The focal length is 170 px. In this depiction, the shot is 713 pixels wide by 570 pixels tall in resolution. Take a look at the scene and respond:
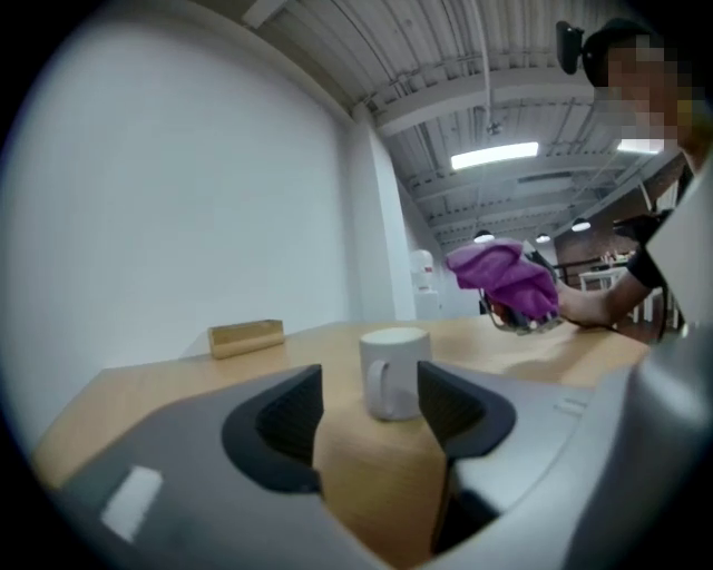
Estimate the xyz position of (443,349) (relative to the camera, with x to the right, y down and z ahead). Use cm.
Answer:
(17.8, 15.3, 34.8)

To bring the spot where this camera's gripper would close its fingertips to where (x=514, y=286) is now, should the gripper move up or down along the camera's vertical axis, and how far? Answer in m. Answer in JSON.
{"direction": "up", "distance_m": 0.048}

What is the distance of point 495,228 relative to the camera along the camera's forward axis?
4.02 metres

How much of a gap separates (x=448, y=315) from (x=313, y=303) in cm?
423.7

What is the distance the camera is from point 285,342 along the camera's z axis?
1.772 feet

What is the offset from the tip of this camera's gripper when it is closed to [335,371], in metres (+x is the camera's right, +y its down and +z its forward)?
(-0.067, 0.121, 0.191)

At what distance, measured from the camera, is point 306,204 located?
0.86 m

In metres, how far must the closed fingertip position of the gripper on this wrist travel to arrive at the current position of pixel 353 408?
0.13

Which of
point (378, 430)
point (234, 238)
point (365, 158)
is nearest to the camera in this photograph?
point (378, 430)

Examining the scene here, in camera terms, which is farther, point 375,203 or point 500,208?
point 500,208

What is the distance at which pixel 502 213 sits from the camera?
127.70 inches

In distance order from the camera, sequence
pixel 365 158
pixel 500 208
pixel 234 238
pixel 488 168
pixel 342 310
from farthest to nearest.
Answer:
1. pixel 500 208
2. pixel 488 168
3. pixel 365 158
4. pixel 342 310
5. pixel 234 238

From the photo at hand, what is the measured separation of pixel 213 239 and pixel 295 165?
0.64m

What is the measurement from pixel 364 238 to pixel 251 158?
0.84 metres

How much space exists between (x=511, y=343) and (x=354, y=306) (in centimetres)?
92.0

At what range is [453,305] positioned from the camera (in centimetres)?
411.7

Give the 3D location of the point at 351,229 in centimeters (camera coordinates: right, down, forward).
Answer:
(-10.6, -38.6, 119.7)

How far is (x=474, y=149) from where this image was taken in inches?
74.92

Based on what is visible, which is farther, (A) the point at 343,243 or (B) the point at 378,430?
(A) the point at 343,243

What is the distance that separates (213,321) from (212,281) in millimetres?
137

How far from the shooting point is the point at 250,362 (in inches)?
13.68

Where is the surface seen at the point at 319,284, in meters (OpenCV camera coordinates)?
(-0.250, 0.012, 0.876)

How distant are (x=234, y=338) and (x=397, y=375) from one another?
1.539 ft

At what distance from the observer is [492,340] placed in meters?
0.34

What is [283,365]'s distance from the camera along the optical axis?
334 millimetres

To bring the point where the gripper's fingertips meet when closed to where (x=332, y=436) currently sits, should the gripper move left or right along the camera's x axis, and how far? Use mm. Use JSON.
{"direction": "left", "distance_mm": 42}
